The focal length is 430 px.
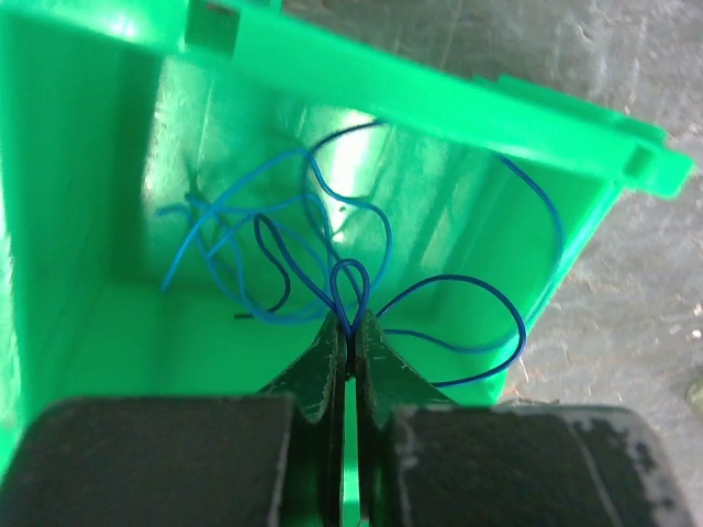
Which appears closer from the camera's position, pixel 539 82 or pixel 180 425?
pixel 180 425

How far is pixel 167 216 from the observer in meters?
0.16

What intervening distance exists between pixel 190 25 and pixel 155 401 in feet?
0.17

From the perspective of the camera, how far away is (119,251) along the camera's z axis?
158 mm

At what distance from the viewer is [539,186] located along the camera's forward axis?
0.522 feet

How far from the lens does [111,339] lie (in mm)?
142

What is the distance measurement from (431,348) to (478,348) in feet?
0.07

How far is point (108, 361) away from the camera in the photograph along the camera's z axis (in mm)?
135

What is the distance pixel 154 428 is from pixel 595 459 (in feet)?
0.11

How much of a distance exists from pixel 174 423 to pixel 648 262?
26.4 cm

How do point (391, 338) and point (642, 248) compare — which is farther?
point (642, 248)

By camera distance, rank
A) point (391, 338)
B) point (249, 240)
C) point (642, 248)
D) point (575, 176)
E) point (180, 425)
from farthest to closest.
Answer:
point (642, 248) → point (391, 338) → point (249, 240) → point (575, 176) → point (180, 425)

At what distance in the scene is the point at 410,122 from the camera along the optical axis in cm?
7.8

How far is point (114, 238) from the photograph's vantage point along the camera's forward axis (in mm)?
155

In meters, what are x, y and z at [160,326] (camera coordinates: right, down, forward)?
(-0.071, 0.022, 0.154)

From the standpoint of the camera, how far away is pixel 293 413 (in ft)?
0.12

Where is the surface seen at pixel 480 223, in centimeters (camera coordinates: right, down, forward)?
(5.3, -1.8, 18.7)
